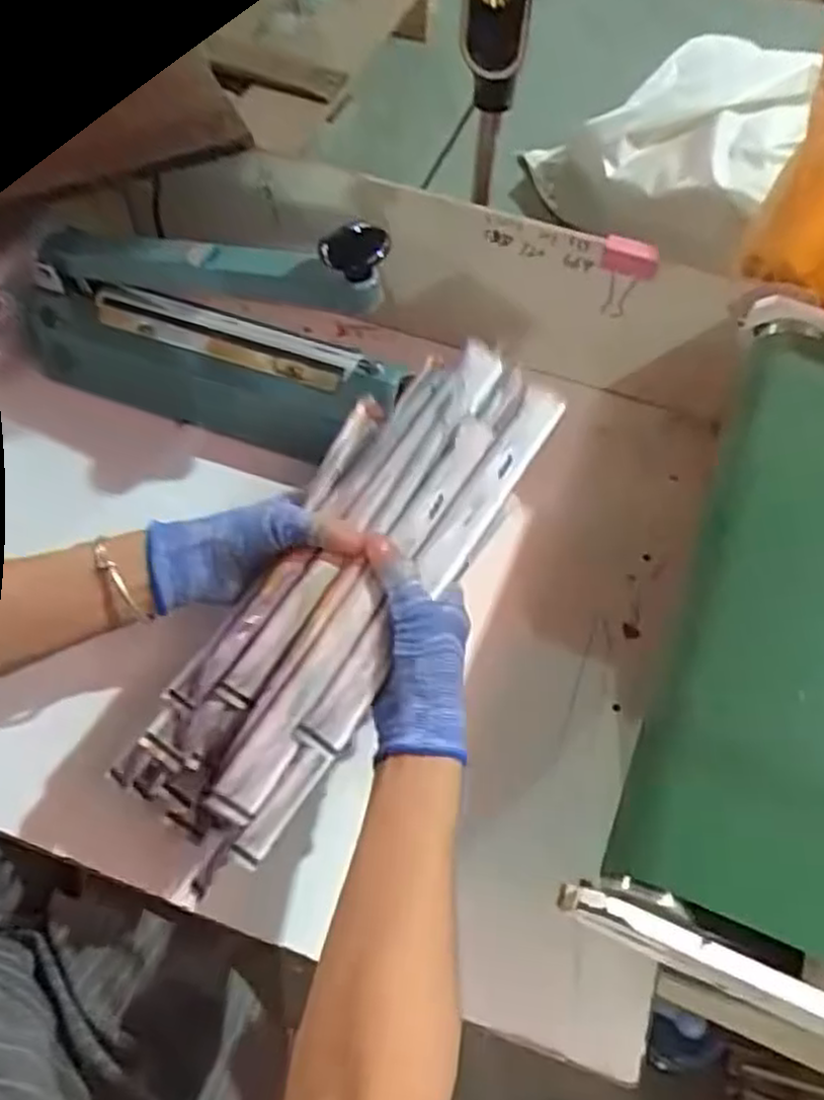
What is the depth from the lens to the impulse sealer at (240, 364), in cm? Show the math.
Edge pixels: (38, 364), (410, 374)
Physical size across the line of sight ≈ 28.6 cm
Size in pixels = sqrt((410 - 38)^2 + (374 - 364)^2) = 372 px
Focal length ≈ 790 px
Distance = focal length * physical size / size in pixels = 790 * 28.6 / 372 = 60.7 cm
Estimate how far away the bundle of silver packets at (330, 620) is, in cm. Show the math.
Edge pixels: (530, 382), (186, 894)
Physical size across the line of sight ≈ 39.9 cm
Size in pixels = sqrt((530 - 186)^2 + (894 - 382)^2) = 617 px
Distance = focal length * physical size / size in pixels = 790 * 39.9 / 617 = 51.1 cm
